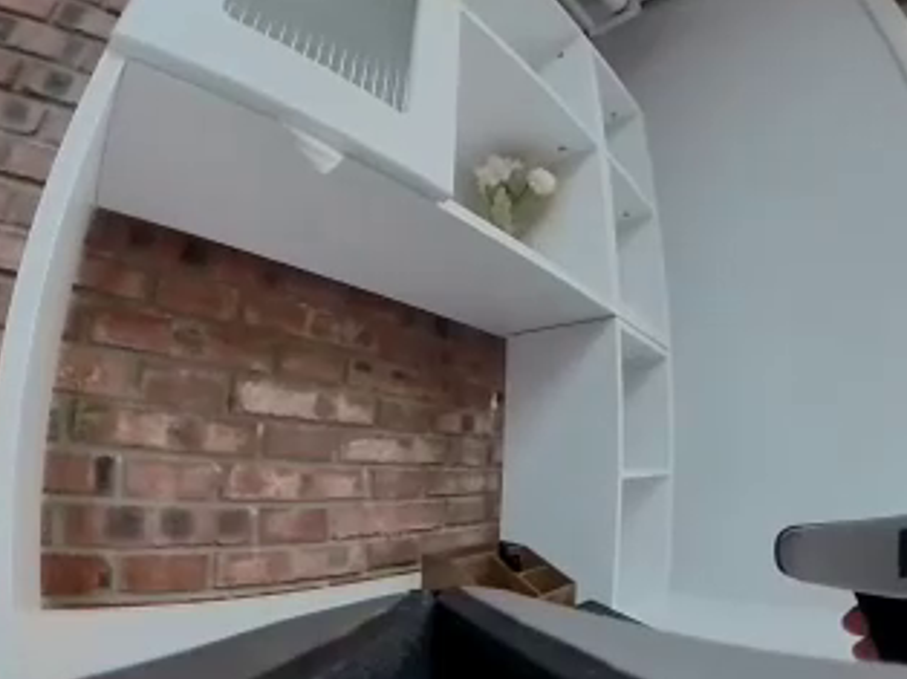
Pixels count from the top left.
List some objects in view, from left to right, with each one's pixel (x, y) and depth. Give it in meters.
1. white cabinet: [509, 108], 0.641 m
2. brown wooden box: [512, 567], 0.647 m
3. white flower bouquet: [515, 195], 0.737 m
4. white cabinet: [587, 457], 0.673 m
5. white cabinet: [642, 301], 0.904 m

